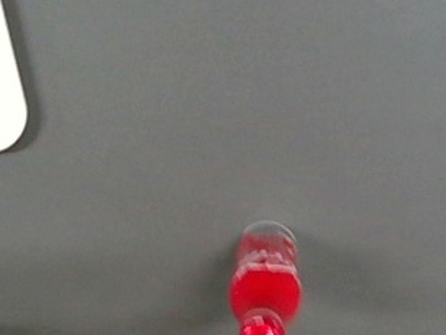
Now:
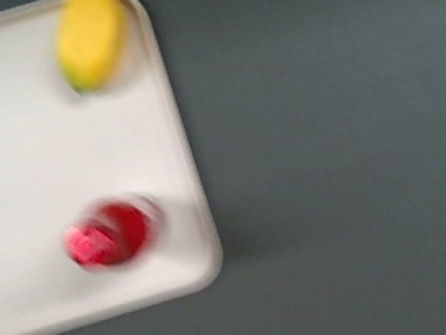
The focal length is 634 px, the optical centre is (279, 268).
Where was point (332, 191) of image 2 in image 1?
[165, 67]
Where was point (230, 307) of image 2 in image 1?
[42, 180]
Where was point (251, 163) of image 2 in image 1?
[75, 19]
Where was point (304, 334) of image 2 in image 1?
[121, 222]
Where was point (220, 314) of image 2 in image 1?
[31, 186]
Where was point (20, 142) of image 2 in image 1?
out of view
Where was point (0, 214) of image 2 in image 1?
out of view
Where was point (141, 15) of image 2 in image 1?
out of view
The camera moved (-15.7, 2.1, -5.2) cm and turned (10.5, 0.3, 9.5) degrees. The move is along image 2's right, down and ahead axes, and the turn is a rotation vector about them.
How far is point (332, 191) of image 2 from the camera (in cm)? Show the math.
Same point in image 1: (165, 67)
Lens distortion: small
Corrected for the turn = (165, 67) rotated by (-10.5, -0.3, -9.5) degrees = (145, 209)
Disparity in x = 145 - 332 = -187 px
Pixels from centre = 145 - 279 = -134 px
Depth = (focal length · move right - pixels from centre · move ahead) / disparity = (634 · (-15.7) - (-134) · (-5.2)) / (-187) = (-9953.8 - 696.8) / (-187) = -10650.6 / (-187) = 57.0 cm
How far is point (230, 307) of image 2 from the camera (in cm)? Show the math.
Same point in image 1: (42, 180)
Lens distortion: small
Corrected for the turn = (42, 180) rotated by (-10.5, -0.3, -9.5) degrees = (37, 337)
Disparity in x = 37 - 230 = -193 px
Pixels from centre = 37 - 279 = -242 px
Depth = (focal length · move right - pixels from centre · move ahead) / disparity = (634 · (-15.7) - (-242) · (-5.2)) / (-193) = (-9953.8 - 1258.4) / (-193) = -11212.2 / (-193) = 58.1 cm
